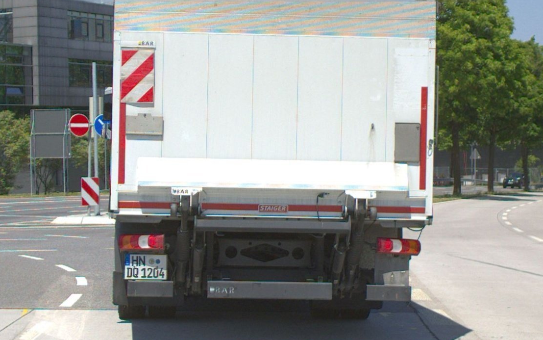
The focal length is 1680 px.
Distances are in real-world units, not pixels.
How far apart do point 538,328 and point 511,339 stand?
3.67 feet

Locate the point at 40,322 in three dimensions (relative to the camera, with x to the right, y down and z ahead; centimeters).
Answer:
(-214, 140, 1551)

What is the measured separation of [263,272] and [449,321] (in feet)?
10.7

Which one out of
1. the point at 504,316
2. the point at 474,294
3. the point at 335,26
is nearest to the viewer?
the point at 335,26

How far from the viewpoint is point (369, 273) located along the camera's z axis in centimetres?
1309

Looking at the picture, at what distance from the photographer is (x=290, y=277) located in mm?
13306

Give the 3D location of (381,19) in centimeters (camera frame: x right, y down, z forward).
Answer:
(83, -113, 1278)

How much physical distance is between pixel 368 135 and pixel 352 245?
2284mm

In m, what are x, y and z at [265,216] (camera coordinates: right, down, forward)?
(-0.04, 0.35, 12.73)

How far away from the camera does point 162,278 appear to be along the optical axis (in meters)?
12.9

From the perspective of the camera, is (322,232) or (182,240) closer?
(322,232)

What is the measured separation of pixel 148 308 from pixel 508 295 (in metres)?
6.13

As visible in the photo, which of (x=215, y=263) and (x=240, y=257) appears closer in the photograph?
(x=240, y=257)

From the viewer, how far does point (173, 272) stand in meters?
12.9

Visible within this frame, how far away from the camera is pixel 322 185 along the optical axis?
12.7 m

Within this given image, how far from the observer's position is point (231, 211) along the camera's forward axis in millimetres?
12689

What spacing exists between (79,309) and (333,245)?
4.16m

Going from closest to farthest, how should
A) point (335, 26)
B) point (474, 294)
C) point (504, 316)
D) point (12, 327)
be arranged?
point (335, 26)
point (12, 327)
point (504, 316)
point (474, 294)

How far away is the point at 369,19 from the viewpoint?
12.8 meters

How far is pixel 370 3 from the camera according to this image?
41.9 ft

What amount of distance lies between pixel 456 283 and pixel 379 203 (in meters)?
8.97

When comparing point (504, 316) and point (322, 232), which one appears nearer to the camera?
point (322, 232)

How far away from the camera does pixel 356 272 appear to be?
1298 centimetres
